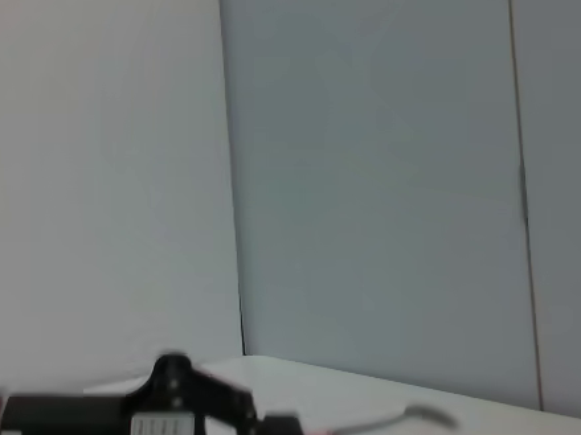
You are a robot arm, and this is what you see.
Say which is more distant from the camera: the spoon near (359, 429) or the surface at (68, 311).
the surface at (68, 311)
Is distance camera to the surface at (244, 54) smaller than 80 in?
yes
how about the surface at (176, 205), is it farther than 60 in from the camera
no
Distance from camera: which is greater, the surface at (37, 333) or the surface at (228, 184)?
the surface at (228, 184)
